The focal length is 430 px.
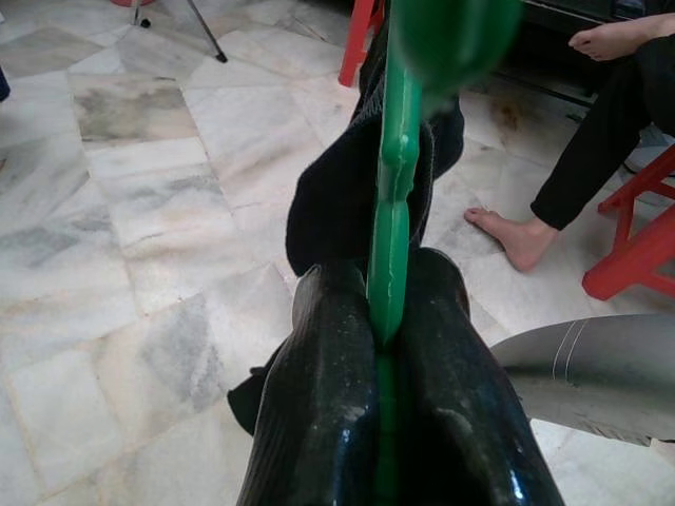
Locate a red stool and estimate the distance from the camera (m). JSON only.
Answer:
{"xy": [638, 265], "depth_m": 0.954}

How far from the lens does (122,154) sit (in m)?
1.173

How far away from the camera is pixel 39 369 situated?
85.1 centimetres

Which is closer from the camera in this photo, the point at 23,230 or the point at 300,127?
the point at 23,230

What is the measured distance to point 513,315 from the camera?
3.317 feet

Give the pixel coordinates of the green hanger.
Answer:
[392,201]

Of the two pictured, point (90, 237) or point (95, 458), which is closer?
point (95, 458)

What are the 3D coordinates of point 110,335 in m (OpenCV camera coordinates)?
(-0.490, 0.176, 0.897)

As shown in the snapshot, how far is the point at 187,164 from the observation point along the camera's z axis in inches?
46.08

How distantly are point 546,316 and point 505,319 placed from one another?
0.106 metres

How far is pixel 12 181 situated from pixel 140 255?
1.412ft

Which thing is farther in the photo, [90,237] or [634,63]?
[90,237]

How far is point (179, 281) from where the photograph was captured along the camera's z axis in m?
0.976

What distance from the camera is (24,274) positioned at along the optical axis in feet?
3.143

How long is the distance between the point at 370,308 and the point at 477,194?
1228 mm

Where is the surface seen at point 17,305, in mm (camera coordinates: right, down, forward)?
(-705, 114, 920)

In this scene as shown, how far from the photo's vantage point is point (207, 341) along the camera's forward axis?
0.907 meters

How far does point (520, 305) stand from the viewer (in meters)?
1.030

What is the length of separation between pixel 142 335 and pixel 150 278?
0.138m
